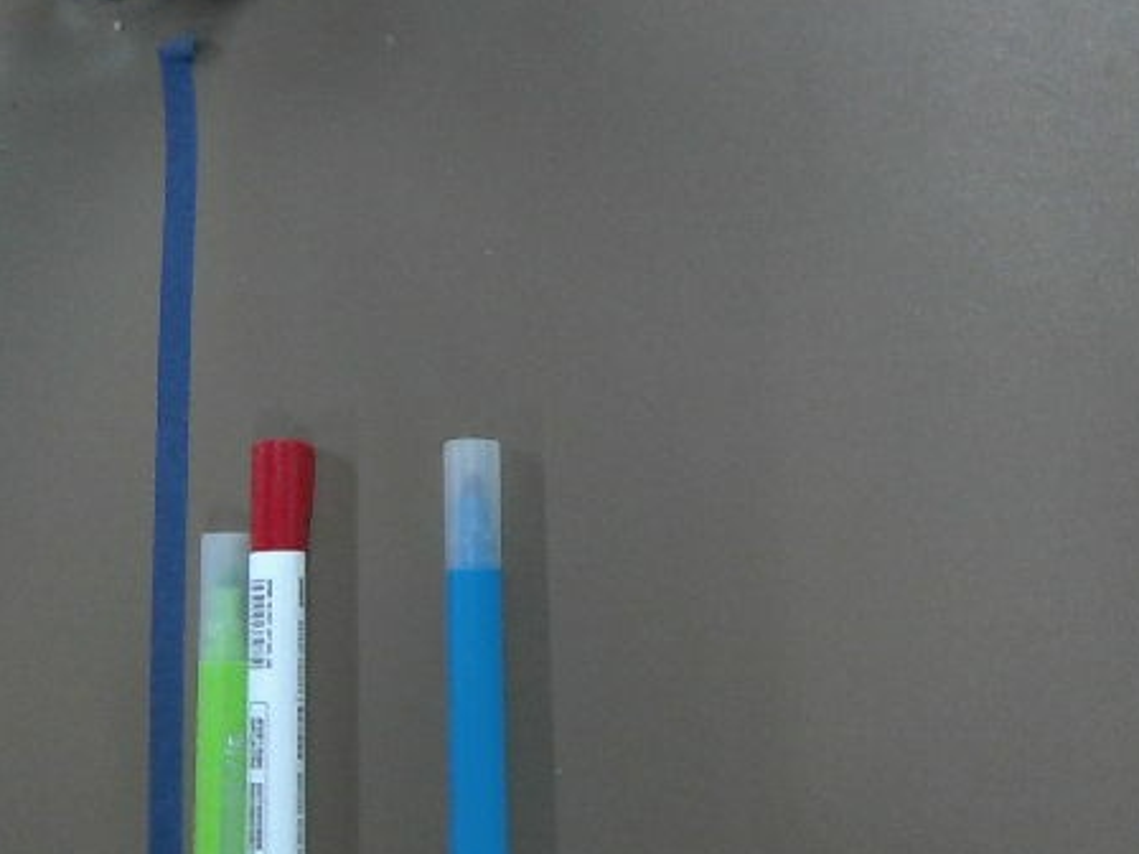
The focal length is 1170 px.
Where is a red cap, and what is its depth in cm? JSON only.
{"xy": [286, 461], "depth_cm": 32.8}
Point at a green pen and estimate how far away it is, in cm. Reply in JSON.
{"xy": [222, 710], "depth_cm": 31.9}
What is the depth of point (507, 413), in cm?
33.3
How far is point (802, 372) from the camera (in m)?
0.324
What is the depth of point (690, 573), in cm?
31.9
